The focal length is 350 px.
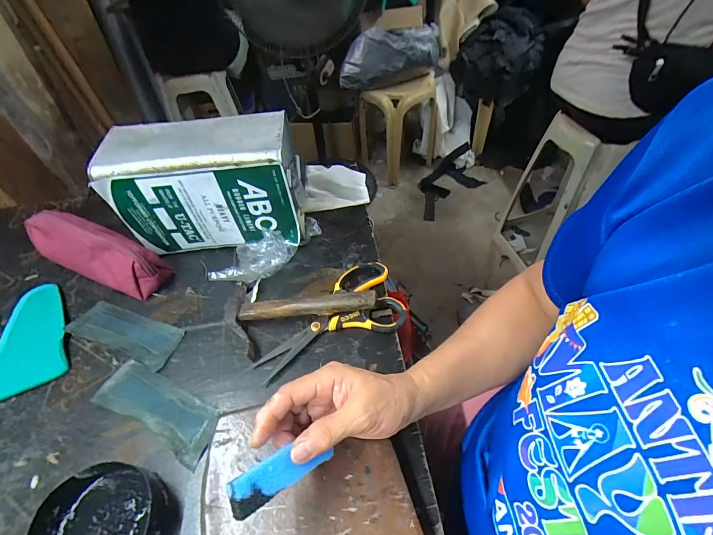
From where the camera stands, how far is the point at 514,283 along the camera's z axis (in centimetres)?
39.2

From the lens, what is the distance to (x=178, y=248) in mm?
517

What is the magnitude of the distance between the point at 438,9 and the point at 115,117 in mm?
1726

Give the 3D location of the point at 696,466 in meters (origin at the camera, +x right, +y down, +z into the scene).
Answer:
(0.154, 0.090, 0.160)

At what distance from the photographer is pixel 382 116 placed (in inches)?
64.46

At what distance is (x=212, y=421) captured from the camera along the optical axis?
0.366 m

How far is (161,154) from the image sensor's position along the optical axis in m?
0.420

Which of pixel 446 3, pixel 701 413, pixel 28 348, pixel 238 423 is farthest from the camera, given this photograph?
pixel 446 3

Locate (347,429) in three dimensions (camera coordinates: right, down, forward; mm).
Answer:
(-7, 124, 270)

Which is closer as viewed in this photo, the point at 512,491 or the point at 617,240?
the point at 617,240

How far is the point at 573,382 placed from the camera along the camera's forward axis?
0.218 metres

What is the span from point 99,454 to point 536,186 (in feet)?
5.804

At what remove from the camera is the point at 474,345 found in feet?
1.148

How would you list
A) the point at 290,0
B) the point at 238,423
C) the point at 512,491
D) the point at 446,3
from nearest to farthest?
the point at 512,491 < the point at 238,423 < the point at 290,0 < the point at 446,3

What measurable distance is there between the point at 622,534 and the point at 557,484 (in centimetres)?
3.8

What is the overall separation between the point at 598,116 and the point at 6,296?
4.104 feet

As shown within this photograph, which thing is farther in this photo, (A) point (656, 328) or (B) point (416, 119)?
(B) point (416, 119)

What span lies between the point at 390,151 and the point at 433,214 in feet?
1.104

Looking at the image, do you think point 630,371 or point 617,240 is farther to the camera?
point 617,240

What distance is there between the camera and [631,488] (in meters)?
0.182

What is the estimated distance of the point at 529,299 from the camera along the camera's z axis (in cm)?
36.9

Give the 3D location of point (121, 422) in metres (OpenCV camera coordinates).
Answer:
(-0.249, 0.164, 0.373)

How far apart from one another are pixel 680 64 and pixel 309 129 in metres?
1.380
